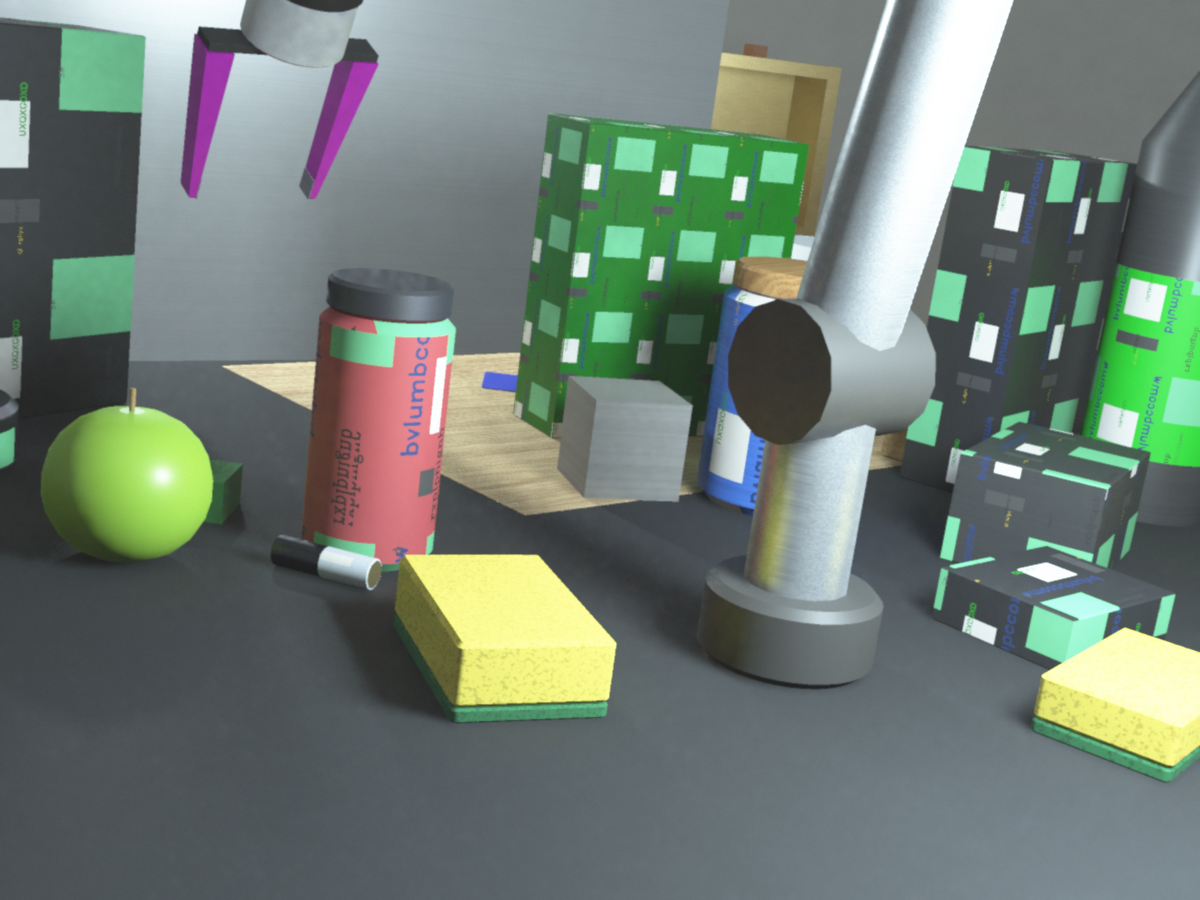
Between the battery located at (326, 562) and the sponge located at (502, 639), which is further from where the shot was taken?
the battery
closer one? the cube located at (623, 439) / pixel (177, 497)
pixel (177, 497)
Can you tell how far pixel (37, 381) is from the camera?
35.5 inches
